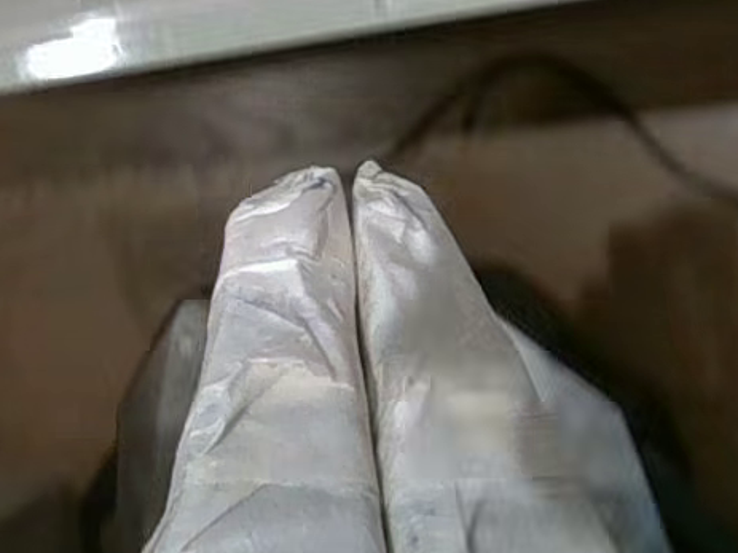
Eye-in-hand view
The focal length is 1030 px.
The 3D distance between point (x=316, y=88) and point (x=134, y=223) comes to 11 inches.
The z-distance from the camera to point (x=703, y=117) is 36 inches.
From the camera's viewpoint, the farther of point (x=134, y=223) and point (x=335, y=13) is point (x=134, y=223).
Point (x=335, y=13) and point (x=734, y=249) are 25 inches apart.
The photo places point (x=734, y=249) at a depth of 36 inches.
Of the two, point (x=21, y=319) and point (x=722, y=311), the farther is point (x=21, y=319).
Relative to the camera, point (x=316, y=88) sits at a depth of 40 inches.
